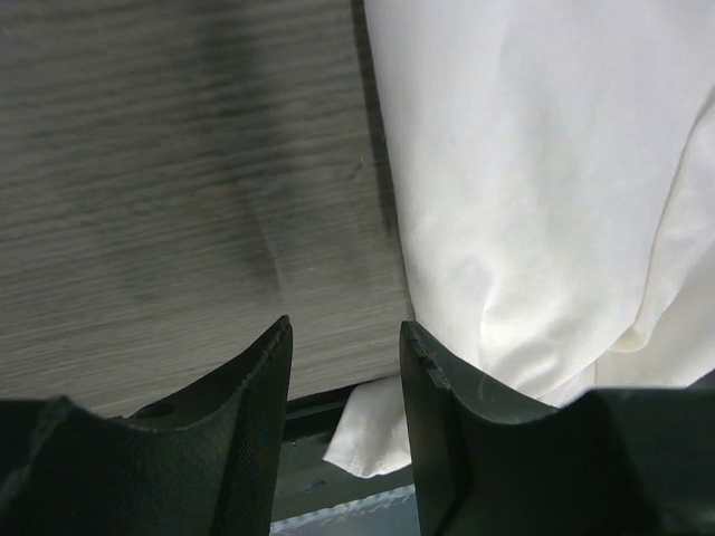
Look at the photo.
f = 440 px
Of pixel (629,91) and pixel (380,421), which sits deeper in the scene?
Answer: pixel (380,421)
How far is pixel (629,91) to pixel (661,353)? No need to be exact. Say it as you would aloud.
Answer: six inches
Could you tell me how far apart pixel (230,506) and pixel (51,25) really are? No need to be exact. Say it as you would aloud.
Answer: four inches
Determine the distance from pixel (75,202) to pixel (380,421). No need to be exact. Say it as you would aloud.
Answer: six inches
Please tell me the depth of pixel (661,353) as seen from the camera. No need to be exact. Say it as you would aloud.
Answer: eight inches
How far into the scene is pixel (51,25), counting from the camera? No need to be exact. Say it as you would aloud.
Answer: three inches
Identify the one closer to the camera: pixel (107,384) or pixel (230,506).
Answer: pixel (230,506)
Can you tell how far pixel (75,202) is from the camera? No need to be exact. Say it as you would aloud.
Answer: four inches
